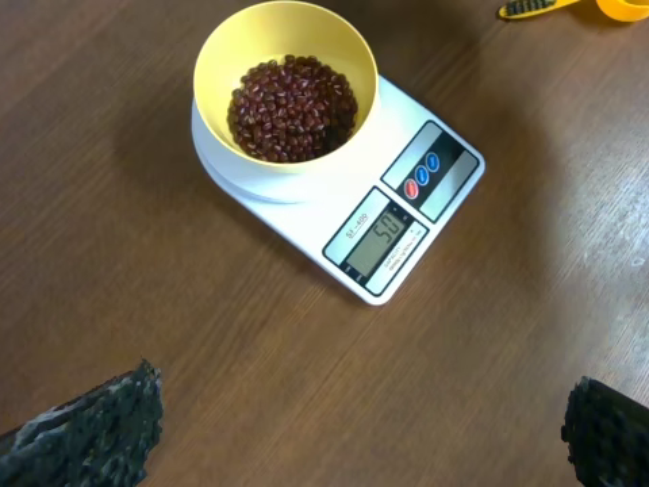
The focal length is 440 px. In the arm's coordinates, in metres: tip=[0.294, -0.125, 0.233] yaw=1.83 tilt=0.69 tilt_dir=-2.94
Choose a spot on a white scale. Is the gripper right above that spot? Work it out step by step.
White scale: pixel (363, 218)
Spot straight below the gripper: (354, 363)
Offset right in the image ≈ 0.004 m
Offset up in the image ≈ 0.108 m
Image right, in the arm's axes = (cos(yaw), sin(yaw)) = (cos(1.83), sin(1.83)) = (-0.256, 0.967)
Image up, in the arm's axes = (-sin(yaw), cos(yaw)) = (-0.967, -0.256)
Move = offset right × image right + offset up × image up = 0.004 × (-0.256, 0.967) + 0.108 × (-0.967, -0.256) = (-0.105, -0.024) m
Goal = tip + move = (0.294, -0.125) + (-0.105, -0.024) = (0.189, -0.149) m
Distance to move = √((-0.105)² + (-0.024)²) = 0.108 m
Lined up (within 0.02 m)? 0.108 ≥ 0.02, so no
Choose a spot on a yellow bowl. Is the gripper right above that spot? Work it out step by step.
Yellow bowl: pixel (276, 29)
Spot straight below the gripper: (354, 363)
Offset right in the image ≈ -0.061 m
Offset up in the image ≈ 0.233 m
Image right, in the arm's axes = (cos(yaw), sin(yaw)) = (cos(1.83), sin(1.83)) = (-0.256, 0.967)
Image up, in the arm's axes = (-sin(yaw), cos(yaw)) = (-0.967, -0.256)
Move = offset right × image right + offset up × image up = -0.061 × (-0.256, 0.967) + 0.233 × (-0.967, -0.256) = (-0.210, -0.119) m
Goal = tip + move = (0.294, -0.125) + (-0.210, -0.119) = (0.084, -0.244) m
Distance to move = √((-0.210)² + (-0.119)²) = 0.241 m
Lined up (within 0.02 m)? 0.241 ≥ 0.02, so no
